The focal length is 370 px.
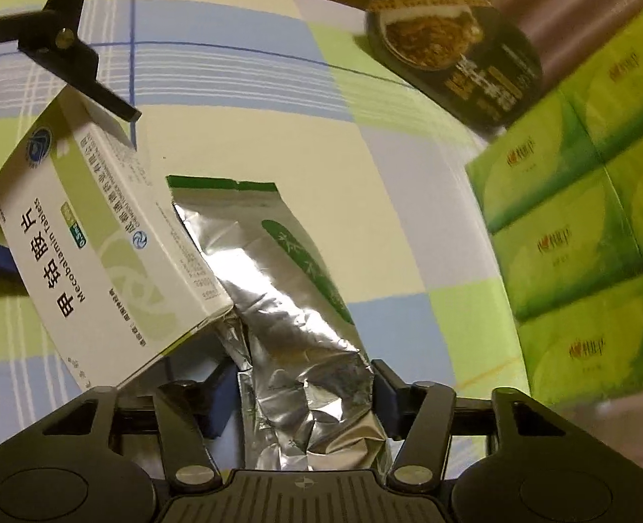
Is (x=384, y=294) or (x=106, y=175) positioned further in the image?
(x=384, y=294)

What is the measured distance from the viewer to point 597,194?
214 mm

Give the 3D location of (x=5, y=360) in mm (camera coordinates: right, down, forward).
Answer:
(-130, 40, 109)

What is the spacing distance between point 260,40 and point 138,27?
0.101m

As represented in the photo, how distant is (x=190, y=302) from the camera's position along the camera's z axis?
10.8 cm

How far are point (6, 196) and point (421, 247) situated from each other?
0.820 ft

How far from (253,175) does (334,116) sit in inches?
3.86

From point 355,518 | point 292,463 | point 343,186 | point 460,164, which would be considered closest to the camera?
point 355,518

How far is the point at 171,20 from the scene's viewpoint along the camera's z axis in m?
0.232

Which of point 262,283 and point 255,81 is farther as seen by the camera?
point 255,81

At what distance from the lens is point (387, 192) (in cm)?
26.1

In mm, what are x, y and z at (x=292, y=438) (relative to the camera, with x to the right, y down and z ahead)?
(-9, 55, 108)

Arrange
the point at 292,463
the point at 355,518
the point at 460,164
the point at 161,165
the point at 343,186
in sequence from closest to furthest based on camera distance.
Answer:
the point at 355,518 < the point at 292,463 < the point at 161,165 < the point at 343,186 < the point at 460,164

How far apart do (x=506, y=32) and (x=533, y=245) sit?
0.218 metres

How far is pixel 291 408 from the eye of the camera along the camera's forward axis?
0.361ft

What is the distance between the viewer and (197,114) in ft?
0.682

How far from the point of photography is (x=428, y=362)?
0.217m

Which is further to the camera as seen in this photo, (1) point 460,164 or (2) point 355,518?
(1) point 460,164

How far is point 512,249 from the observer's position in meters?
0.284

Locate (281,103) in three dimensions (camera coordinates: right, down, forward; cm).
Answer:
(-2.7, -11.2, 24.6)

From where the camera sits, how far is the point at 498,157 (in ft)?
0.968

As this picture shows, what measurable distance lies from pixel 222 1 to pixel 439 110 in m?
0.244

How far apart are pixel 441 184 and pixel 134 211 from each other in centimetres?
25.7
